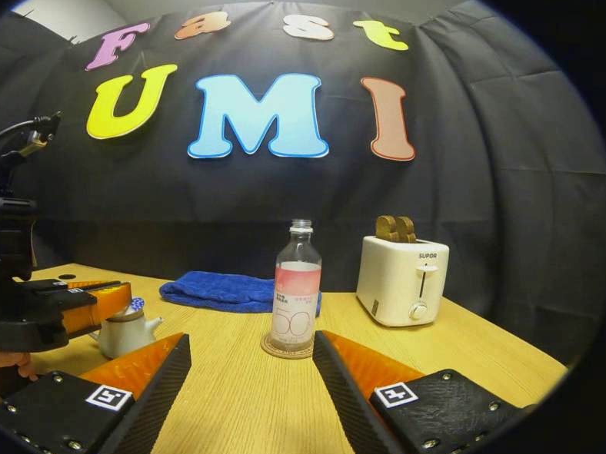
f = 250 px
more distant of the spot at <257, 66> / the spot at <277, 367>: The spot at <257, 66>
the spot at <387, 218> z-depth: 456 mm
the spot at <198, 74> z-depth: 555 mm
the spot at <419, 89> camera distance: 638 mm
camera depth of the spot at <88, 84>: 467 mm
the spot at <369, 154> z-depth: 613 mm
